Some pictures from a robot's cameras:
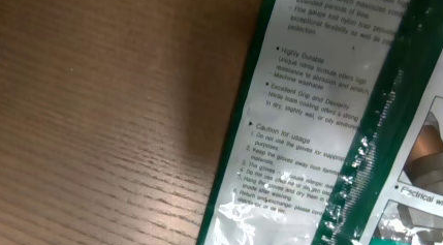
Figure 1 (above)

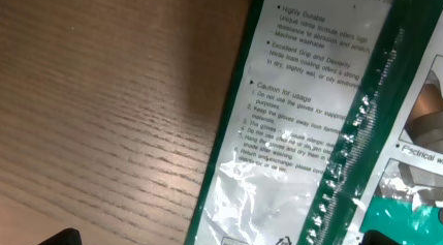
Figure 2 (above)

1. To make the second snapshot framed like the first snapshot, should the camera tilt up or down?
up
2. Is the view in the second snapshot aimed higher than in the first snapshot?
no
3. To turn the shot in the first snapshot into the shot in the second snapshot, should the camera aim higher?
no
